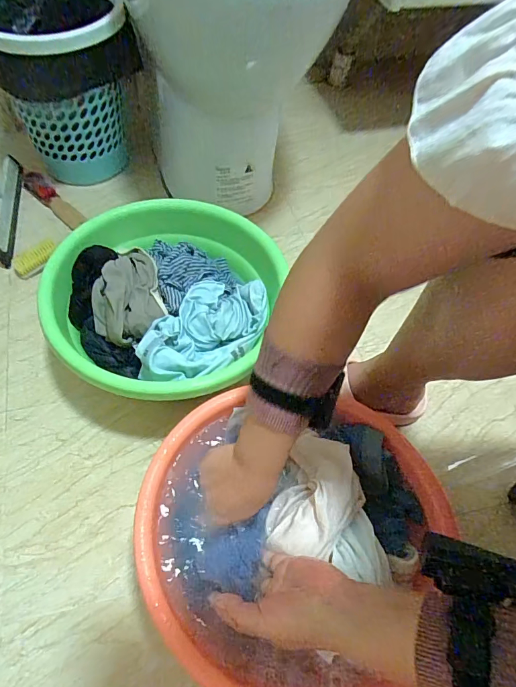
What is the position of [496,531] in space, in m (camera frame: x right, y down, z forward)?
(0.328, 0.269, 0.560)

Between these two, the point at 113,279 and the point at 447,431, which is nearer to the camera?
the point at 113,279

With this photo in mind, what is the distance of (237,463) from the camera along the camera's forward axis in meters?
0.414

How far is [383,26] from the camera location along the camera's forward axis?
2.666ft

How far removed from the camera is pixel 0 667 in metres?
0.372

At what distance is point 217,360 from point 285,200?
47.6 cm

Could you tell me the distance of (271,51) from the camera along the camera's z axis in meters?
0.617

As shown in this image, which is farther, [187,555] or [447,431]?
[447,431]

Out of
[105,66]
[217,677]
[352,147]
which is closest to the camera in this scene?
[217,677]

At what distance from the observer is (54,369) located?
1.965 ft

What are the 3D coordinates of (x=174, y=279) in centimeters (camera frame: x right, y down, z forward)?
(-13.5, -9.4, 60.1)

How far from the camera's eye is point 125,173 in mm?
888

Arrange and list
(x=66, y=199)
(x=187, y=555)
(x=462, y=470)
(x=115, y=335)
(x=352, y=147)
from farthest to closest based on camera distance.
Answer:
(x=352, y=147)
(x=66, y=199)
(x=462, y=470)
(x=115, y=335)
(x=187, y=555)

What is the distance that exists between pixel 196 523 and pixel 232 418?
137 mm

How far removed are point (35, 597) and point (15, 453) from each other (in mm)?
201

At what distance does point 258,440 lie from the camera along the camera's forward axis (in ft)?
1.327

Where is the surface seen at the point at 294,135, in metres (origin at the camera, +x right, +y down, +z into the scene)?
(0.066, -0.427, 0.889)

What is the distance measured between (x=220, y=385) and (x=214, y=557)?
206 millimetres

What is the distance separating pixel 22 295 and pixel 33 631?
538 millimetres

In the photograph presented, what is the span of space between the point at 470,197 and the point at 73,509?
0.542 metres

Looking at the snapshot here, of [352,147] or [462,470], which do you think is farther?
[352,147]

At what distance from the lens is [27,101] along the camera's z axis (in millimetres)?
707

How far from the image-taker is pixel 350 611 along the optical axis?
302 mm
